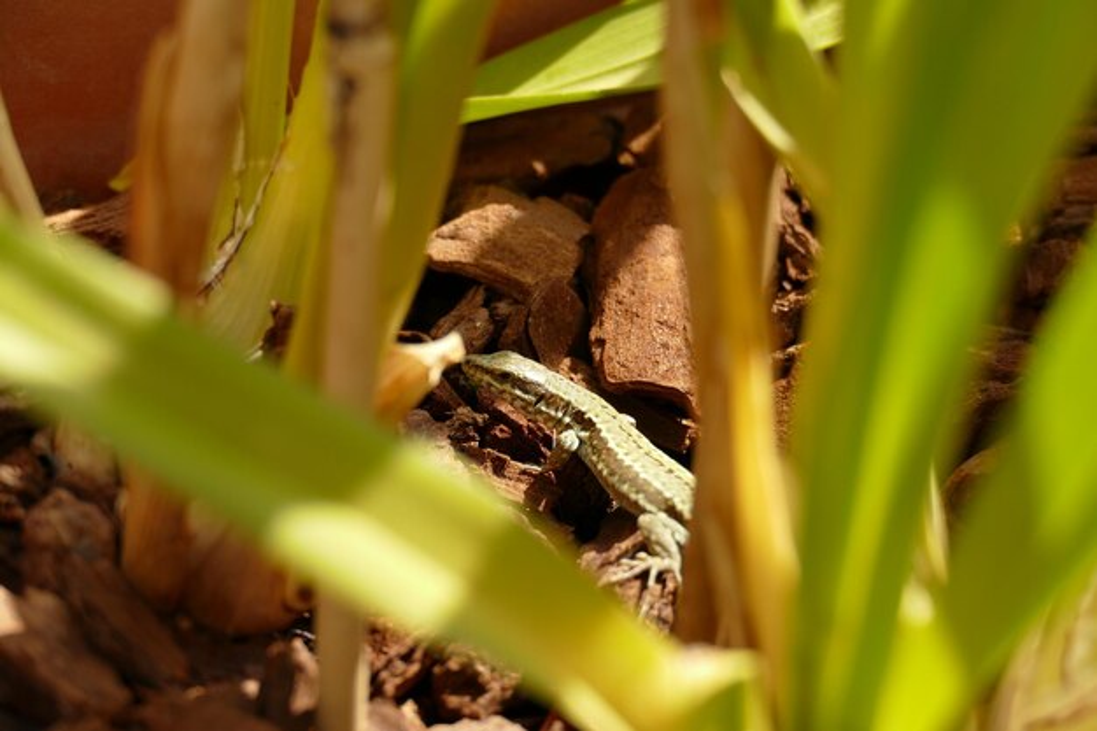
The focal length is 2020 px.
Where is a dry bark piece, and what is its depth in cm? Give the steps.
Position in the image: (640, 293)
Edge pixels: (629, 174), (652, 395)
Span in the image = sqrt((652 - 629)^2 + (395 - 174)^2) = 222 px
True span ≈ 4.8 cm
Distance from the camera = focal length * true span / span in the image = 2020 * 4.8 / 222 = 43.7 cm
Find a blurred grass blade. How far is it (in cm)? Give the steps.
Position in the image: (276, 225)
Edge pixels: (233, 340), (321, 56)
Span in the image = sqrt((321 - 233)^2 + (340 - 56)^2) = 297 px
True span ≈ 5.0 cm
Distance from the camera = focal length * true span / span in the image = 2020 * 5.0 / 297 = 34.0 cm
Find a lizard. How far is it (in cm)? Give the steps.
Position in the image: (600, 454)
Edge pixels: (500, 351), (686, 540)
Span in the image = sqrt((686 - 500)^2 + (540 - 351)^2) = 265 px
True span ≈ 5.6 cm
Distance from the camera = focal length * true span / span in the image = 2020 * 5.6 / 265 = 42.7 cm
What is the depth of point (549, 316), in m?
0.44
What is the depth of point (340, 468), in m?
0.24
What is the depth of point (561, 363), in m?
0.45
